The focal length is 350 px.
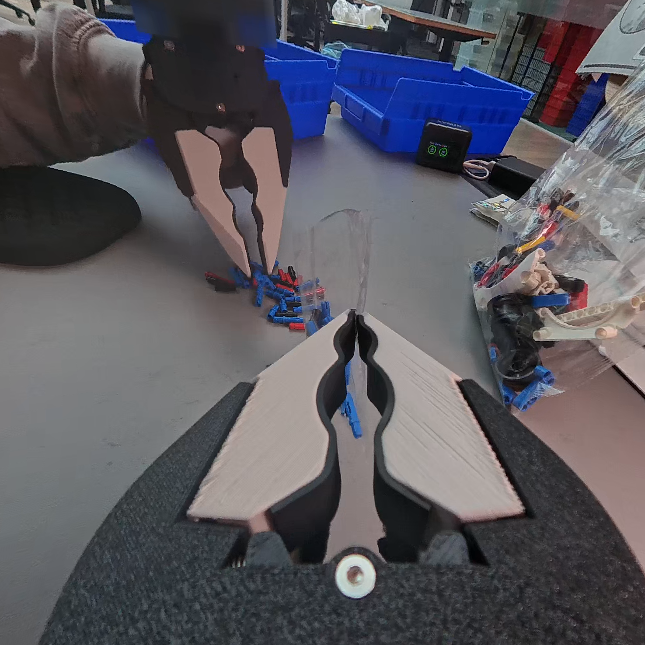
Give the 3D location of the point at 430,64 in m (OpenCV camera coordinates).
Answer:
(0.224, -0.507, 0.729)

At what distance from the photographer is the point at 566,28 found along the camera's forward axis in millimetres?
3900

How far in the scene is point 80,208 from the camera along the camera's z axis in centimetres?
33.7

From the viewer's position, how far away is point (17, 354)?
23.8cm

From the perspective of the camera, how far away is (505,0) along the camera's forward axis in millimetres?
4485

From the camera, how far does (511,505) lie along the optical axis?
0.194ft

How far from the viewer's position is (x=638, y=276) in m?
0.203

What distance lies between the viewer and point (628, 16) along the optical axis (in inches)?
12.15

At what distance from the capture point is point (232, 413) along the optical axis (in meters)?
0.087

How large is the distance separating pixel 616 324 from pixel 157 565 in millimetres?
237

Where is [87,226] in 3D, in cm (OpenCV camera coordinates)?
(-18.8, -7.5, 32.0)

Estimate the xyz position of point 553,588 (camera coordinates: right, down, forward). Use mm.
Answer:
(36, 41, 47)

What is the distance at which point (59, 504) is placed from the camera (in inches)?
6.81

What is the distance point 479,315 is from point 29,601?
0.313 m

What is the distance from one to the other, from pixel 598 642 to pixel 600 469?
0.219 metres

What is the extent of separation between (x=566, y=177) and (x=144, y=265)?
347mm
